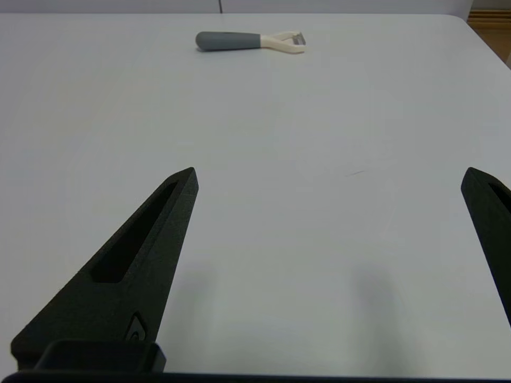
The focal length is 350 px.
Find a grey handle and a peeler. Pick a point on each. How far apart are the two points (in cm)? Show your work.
Grey handle: at (212, 40), depth: about 45.7 cm
Peeler: at (285, 41), depth: about 49.1 cm
Offset in the image plane: about 9.8 cm
Depth offset = 49.1 - 45.7 = 3.4 cm
Distance = sqrt(offset in the image plane^2 + depth offset^2) = sqrt(9.8^2 + 3.4^2) = 10.4 cm
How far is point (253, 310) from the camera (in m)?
0.198
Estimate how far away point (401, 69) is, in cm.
42.4
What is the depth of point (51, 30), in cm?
54.0
